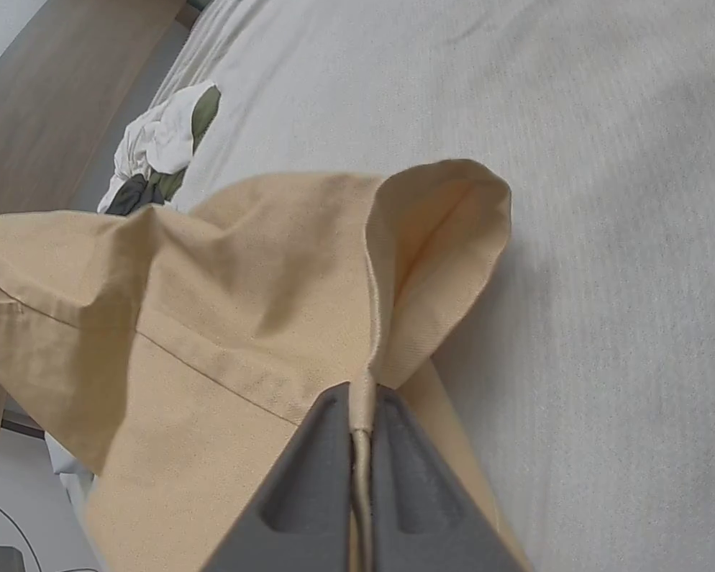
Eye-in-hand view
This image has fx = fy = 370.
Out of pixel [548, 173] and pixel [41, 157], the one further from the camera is pixel [41, 157].
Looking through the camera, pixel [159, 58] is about 104.5 centimeters away.
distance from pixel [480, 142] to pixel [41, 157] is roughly 111.4 centimeters
